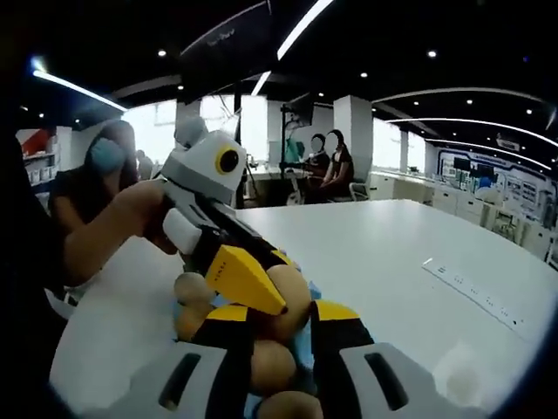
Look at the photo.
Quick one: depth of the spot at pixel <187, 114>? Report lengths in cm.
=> Roughly 362.7 cm from the viewpoint.
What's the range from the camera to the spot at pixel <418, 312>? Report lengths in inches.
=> It's roughly 6.3 in from the lens.
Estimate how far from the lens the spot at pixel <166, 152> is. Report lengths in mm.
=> I'd say 3691 mm.
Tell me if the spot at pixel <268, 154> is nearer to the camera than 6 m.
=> Yes
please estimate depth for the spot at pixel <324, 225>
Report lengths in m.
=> Close to 0.459 m.
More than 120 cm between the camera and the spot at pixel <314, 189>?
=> Yes
